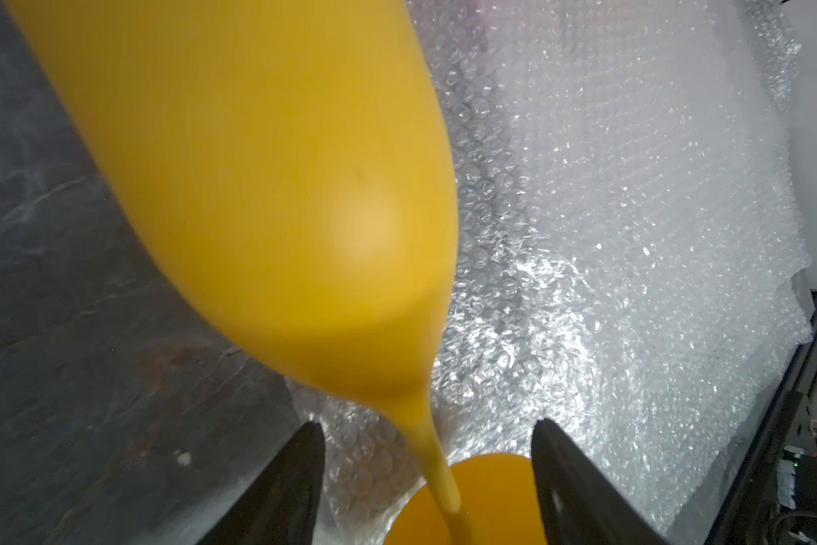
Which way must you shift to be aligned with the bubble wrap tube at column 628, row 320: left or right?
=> right
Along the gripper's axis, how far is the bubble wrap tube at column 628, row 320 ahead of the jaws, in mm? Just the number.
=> 112
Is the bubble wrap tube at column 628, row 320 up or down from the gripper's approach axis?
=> down
